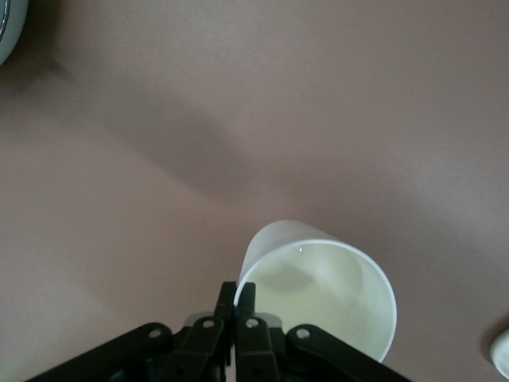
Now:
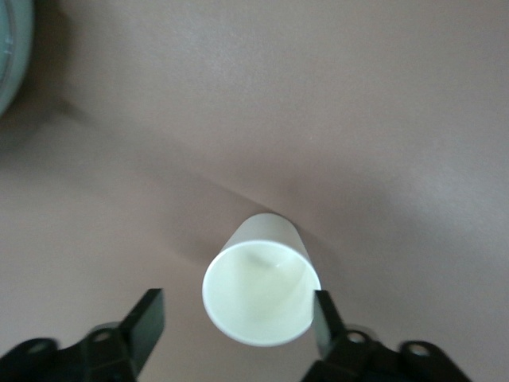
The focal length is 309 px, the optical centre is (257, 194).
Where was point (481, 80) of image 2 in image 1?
[389, 77]
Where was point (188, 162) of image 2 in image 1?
[147, 122]
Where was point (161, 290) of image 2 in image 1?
on the gripper
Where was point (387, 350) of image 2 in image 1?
on the gripper
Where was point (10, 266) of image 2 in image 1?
[2, 193]
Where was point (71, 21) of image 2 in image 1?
out of view
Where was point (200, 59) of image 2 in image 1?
[161, 37]
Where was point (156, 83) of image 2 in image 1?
[125, 53]
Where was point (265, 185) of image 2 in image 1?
[207, 147]
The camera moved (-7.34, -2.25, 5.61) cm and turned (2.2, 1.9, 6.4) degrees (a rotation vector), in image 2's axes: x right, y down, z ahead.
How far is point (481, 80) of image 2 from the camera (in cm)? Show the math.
Same point in image 1: (389, 77)
Lens distortion: small
With the camera's turn undone = (389, 77) rotated by (-2.2, -1.9, -6.4) degrees = (363, 79)
Parallax in x = 363 - 481 = -118 px
Pixels from centre = 363 - 257 = 106 px
Depth = (focal length × move right - pixels from centre × move ahead) / parallax = (309 × (-7.34) - 106 × 5.61) / (-118) = (-2268.06 - 594.66) / (-118) = -2862.72 / (-118) = 24.3 cm
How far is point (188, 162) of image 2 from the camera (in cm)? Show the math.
Same point in image 1: (147, 122)
Lens distortion: small
With the camera's turn undone = (147, 122) rotated by (-2.2, -1.9, -6.4) degrees = (129, 147)
Parallax in x = 129 - 188 = -59 px
Pixels from centre = 129 - 257 = -128 px
Depth = (focal length × move right - pixels from centre × move ahead) / parallax = (309 × (-7.34) - (-128) × 5.61) / (-59) = (-2268.06 - (-718.08)) / (-59) = -1549.98 / (-59) = 26.3 cm
